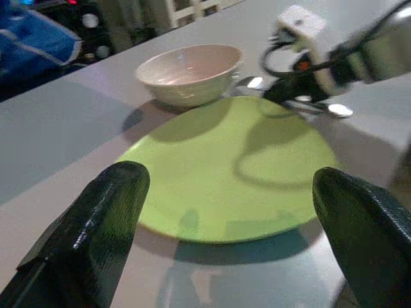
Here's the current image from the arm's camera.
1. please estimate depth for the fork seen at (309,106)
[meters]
Looks like 0.348 m.
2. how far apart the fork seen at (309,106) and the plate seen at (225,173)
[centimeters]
The distance is about 16.3 cm.
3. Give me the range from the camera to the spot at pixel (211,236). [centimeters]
I'd estimate 21.0 cm.
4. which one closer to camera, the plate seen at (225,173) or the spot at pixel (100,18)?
The plate seen at (225,173) is closer to the camera.
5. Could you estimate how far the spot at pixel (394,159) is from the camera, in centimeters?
25.3 cm or so.
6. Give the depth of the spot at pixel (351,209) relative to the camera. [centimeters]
About 7.7 cm from the camera.
